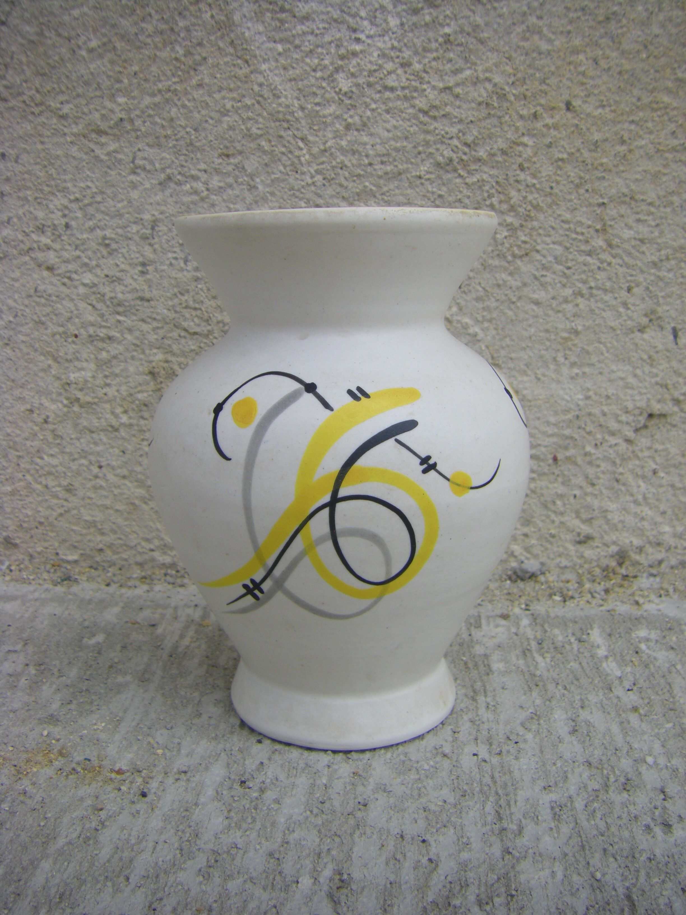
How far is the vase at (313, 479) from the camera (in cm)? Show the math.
Edge pixels: (338, 207), (338, 750)
True span ≈ 21.0 cm
Span in the image = 750 − 207 = 543 px
Focal length ≈ 1000 px
Depth = focal length × true span ÷ span in the image = 1000 × 21.0 ÷ 543 = 38.7 cm
